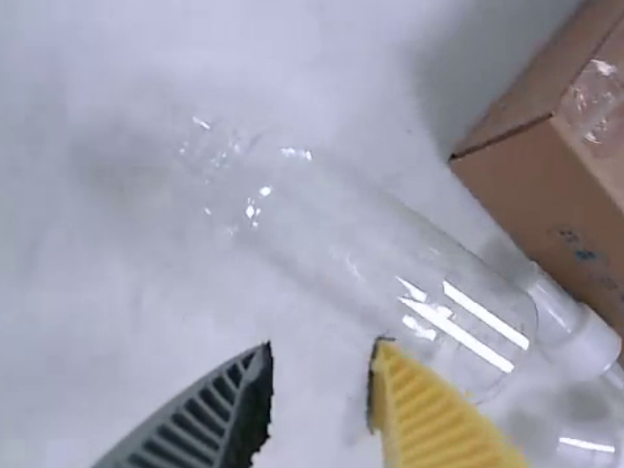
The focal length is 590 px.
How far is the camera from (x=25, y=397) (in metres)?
0.16

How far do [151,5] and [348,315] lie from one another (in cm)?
11.5

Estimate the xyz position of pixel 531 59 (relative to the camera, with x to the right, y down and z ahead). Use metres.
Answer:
(0.086, -0.068, 0.234)

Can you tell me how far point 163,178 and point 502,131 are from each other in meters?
0.10

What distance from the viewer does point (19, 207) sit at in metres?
0.16

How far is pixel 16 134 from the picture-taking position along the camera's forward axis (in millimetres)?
168

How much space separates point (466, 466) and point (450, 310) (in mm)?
118

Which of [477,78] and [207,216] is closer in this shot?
[207,216]

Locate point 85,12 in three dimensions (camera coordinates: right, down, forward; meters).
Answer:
(-0.067, -0.066, 0.180)

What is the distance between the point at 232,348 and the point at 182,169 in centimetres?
5.6

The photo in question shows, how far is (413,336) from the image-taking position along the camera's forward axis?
19.9 cm

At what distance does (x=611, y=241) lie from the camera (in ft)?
0.60

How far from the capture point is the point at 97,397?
0.16 metres

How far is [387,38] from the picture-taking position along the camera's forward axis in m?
0.21

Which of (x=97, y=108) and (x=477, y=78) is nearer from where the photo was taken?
(x=97, y=108)

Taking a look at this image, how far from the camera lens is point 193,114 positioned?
7.30 inches

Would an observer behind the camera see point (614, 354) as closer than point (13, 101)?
No

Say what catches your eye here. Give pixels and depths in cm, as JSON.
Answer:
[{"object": "desk", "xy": [32, 133], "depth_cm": 16.9}, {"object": "seemingly uncapped bottle", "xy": [384, 265], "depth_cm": 19.9}, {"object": "cardboard box", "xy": [607, 226], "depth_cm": 17.9}]
